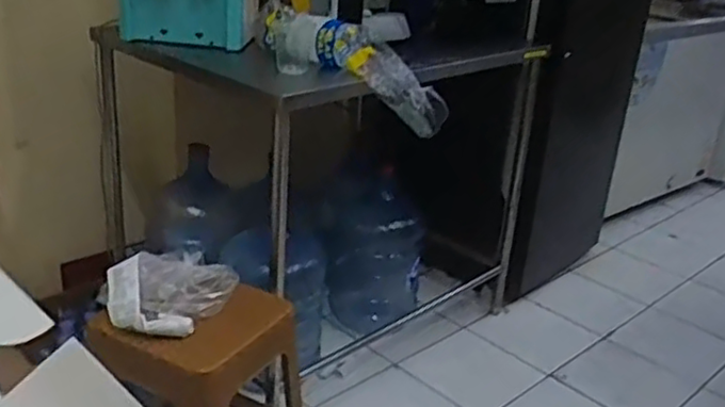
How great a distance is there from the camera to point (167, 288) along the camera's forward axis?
1.254m

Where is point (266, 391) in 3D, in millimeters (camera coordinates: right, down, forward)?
(-197, 383, 1509)

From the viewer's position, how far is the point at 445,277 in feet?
6.598

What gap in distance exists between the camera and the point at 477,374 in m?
1.884

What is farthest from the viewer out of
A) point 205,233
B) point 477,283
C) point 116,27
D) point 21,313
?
point 477,283

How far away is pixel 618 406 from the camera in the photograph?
1839mm

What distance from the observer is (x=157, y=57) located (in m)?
1.588

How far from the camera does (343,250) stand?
1.980 meters

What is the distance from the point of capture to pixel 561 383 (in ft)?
5.839

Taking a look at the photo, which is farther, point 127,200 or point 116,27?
point 127,200

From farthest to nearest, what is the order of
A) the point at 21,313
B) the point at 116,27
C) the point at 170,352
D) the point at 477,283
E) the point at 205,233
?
1. the point at 477,283
2. the point at 205,233
3. the point at 116,27
4. the point at 170,352
5. the point at 21,313

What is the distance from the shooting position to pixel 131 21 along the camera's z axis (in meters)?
1.549

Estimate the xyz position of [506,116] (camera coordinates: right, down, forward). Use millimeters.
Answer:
(417, -251, 2139)

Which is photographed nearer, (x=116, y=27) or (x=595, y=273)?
(x=116, y=27)

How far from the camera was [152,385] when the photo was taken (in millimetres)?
1170

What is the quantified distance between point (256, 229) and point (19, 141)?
2.231 ft

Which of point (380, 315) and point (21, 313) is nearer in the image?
point (21, 313)

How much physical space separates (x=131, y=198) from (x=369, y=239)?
24.46 inches

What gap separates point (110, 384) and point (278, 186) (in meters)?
1.003

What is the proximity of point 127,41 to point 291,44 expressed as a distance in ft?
1.214

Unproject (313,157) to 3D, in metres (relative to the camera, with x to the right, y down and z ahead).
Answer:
(-0.125, -0.120, 1.913)

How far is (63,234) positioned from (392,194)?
0.860 m

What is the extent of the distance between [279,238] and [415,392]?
2.080ft
